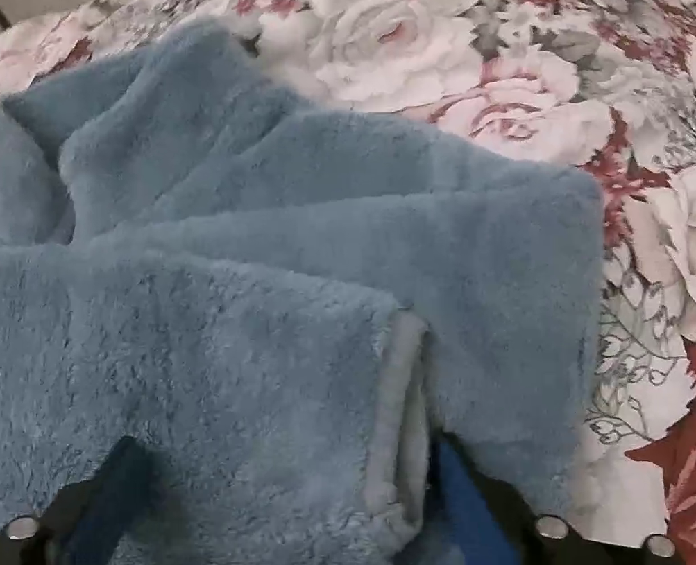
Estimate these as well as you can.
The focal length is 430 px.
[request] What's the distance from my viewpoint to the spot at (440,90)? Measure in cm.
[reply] The depth is 17.7cm.
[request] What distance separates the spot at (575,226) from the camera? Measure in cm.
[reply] Around 11.7cm.
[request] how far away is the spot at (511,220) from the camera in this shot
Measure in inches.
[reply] Its depth is about 4.6in.
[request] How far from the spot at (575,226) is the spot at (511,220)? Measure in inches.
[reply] 0.9in
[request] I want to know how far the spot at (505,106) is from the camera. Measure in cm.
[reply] The camera is 17.1cm from the spot at (505,106).
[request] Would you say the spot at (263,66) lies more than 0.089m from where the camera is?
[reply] yes
